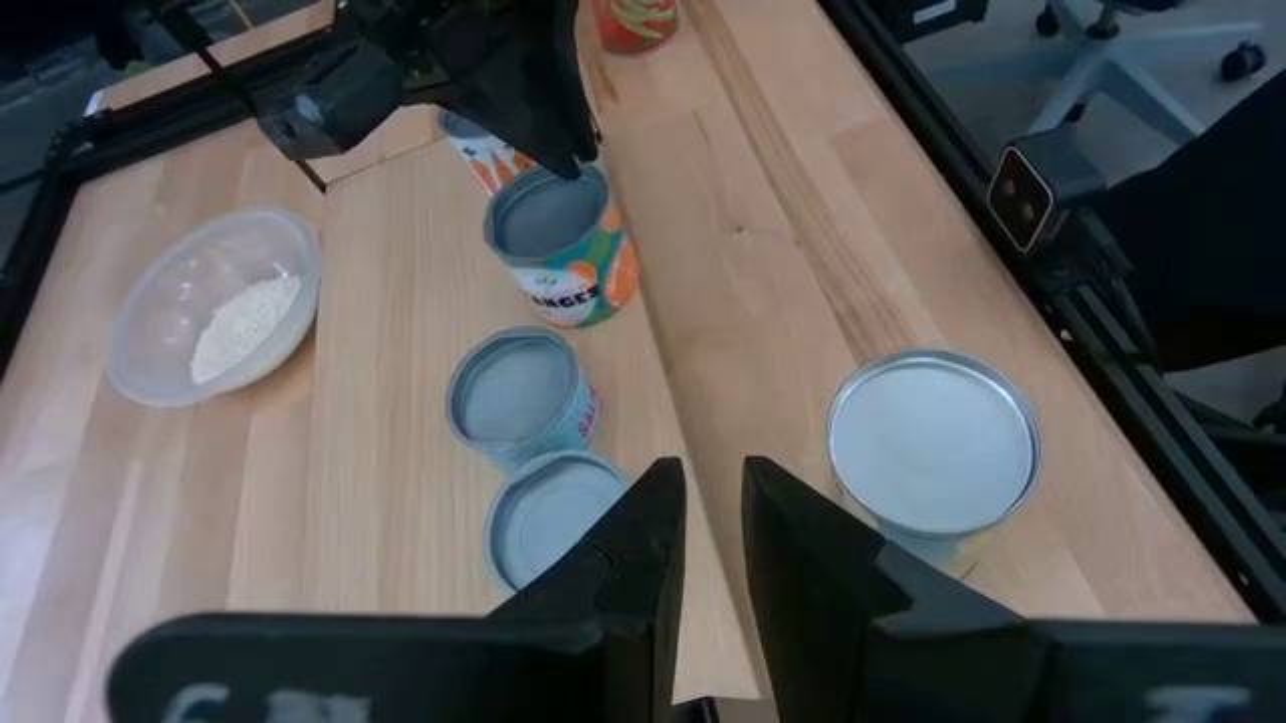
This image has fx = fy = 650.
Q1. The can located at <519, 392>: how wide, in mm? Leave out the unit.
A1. 66

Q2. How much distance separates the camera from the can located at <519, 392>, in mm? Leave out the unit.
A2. 302

